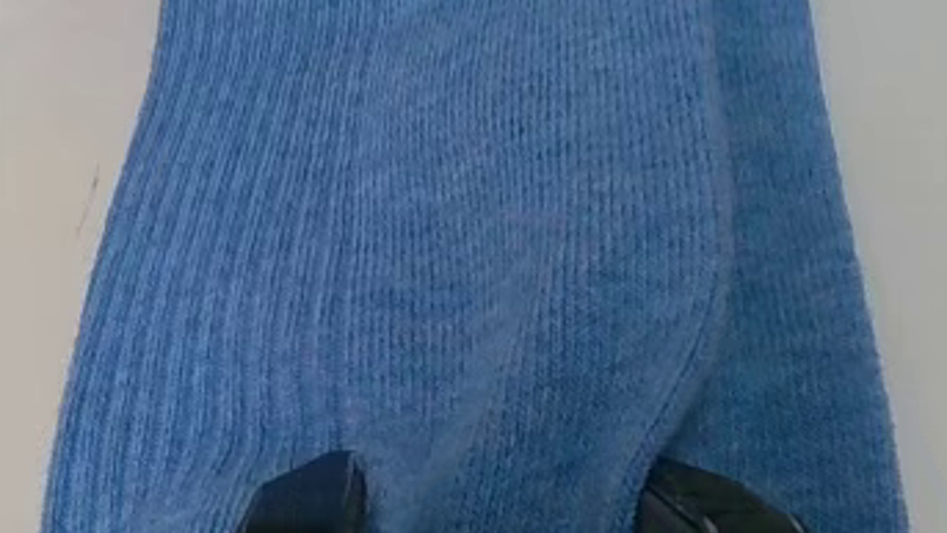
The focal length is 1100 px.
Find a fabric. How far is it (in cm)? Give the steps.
Location: (479, 216)
Opposite edges: (81, 334), (871, 334)
Span in pixels = 871 - 81 = 790 px
Real span ≈ 8.2 cm
Distance = focal length * real span / span in pixels = 1100 * 8.2 / 790 = 11.4 cm
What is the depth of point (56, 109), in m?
0.170
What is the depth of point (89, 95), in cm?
16.9
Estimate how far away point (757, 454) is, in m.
0.098
